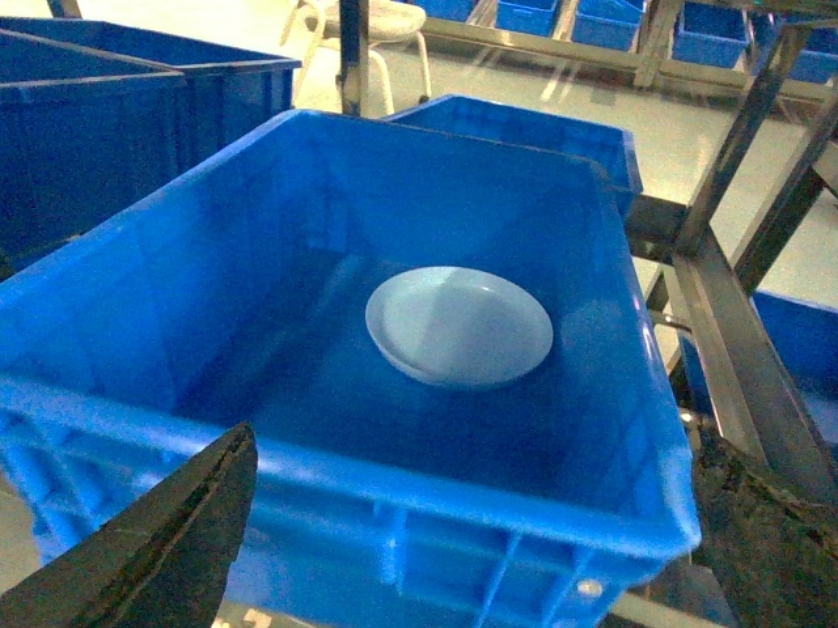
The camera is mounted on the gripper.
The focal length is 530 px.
Compared with the jaws, the blue tray located at 414,504 is off to the left.
The scene depth at the blue tray located at 414,504 is 18.3 centimeters.
To be aimed dead at the blue tray located at 414,504, I should move in my camera view down.
